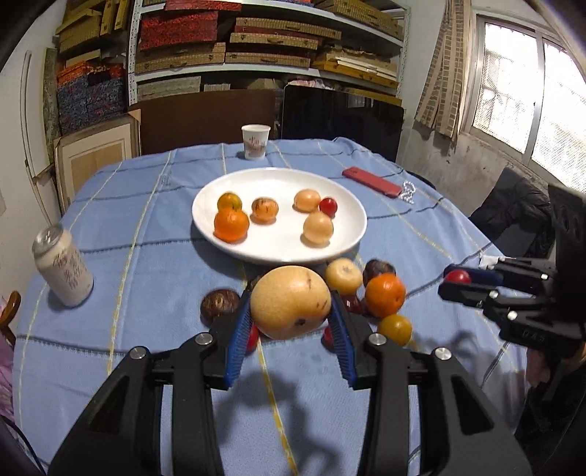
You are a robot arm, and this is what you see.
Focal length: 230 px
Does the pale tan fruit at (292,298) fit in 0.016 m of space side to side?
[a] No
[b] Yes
[a] No
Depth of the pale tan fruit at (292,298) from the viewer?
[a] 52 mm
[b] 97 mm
[b] 97 mm
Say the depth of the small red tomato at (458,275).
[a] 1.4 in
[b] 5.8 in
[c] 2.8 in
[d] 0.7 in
[b] 5.8 in
